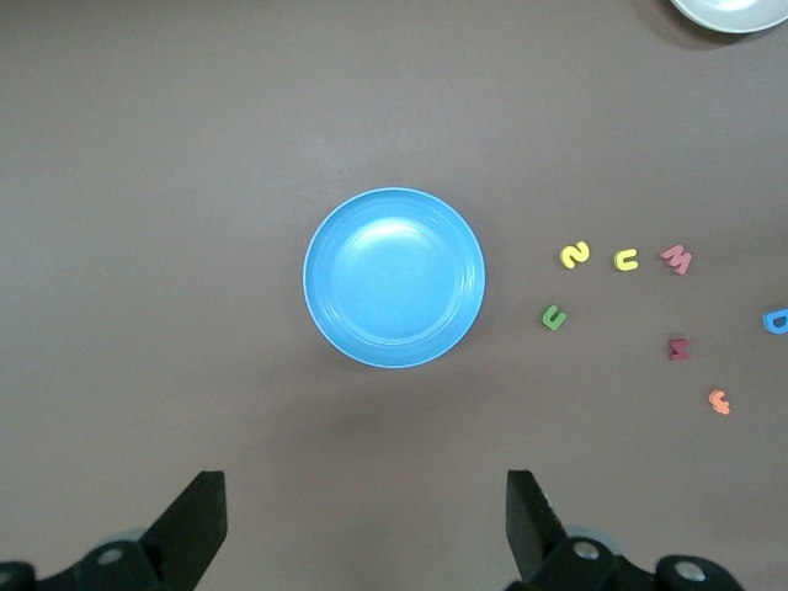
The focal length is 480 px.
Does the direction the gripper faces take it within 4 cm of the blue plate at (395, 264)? no
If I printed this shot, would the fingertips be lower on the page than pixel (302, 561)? No.
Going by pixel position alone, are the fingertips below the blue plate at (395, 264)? Yes.
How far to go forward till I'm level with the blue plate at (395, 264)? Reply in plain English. I'd say 37.9 cm.
